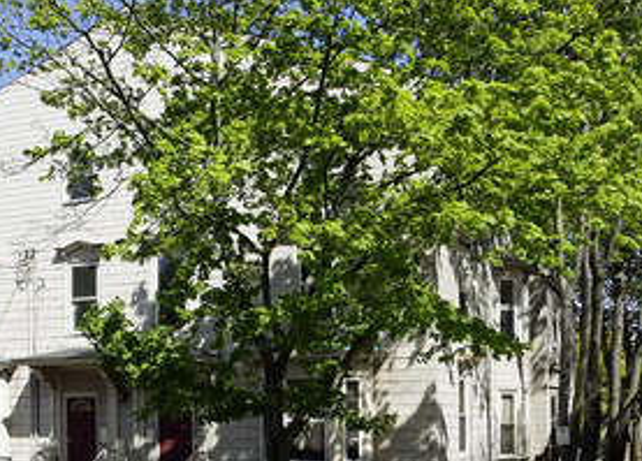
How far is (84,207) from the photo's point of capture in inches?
1050

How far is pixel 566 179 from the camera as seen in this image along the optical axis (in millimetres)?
15410

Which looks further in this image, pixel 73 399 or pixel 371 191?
pixel 73 399

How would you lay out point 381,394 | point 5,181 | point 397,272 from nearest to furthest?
1. point 397,272
2. point 381,394
3. point 5,181

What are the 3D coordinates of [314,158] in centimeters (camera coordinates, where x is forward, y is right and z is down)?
(1707, -12, -113)

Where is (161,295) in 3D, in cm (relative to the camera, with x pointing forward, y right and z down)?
(1683, -253, 103)

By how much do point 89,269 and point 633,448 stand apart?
1980cm

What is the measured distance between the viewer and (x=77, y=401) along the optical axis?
2685cm

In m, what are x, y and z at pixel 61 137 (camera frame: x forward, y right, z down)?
(17.20, -4.20, -1.50)

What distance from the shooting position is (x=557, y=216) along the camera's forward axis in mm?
20445

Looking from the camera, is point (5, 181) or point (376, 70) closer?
point (376, 70)

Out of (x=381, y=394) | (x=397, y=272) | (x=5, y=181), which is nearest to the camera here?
(x=397, y=272)

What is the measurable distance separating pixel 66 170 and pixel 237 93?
3.70m

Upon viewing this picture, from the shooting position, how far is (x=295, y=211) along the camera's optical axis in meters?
15.0

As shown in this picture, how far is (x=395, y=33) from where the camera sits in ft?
52.1

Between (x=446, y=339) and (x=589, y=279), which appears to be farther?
(x=589, y=279)

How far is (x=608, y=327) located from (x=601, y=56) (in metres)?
26.3

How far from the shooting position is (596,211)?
58.6 ft

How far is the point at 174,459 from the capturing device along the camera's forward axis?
2525 centimetres

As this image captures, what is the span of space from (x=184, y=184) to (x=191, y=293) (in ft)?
8.02

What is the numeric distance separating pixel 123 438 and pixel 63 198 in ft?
20.7

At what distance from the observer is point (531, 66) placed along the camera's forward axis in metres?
16.5

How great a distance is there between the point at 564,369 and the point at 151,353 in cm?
1176
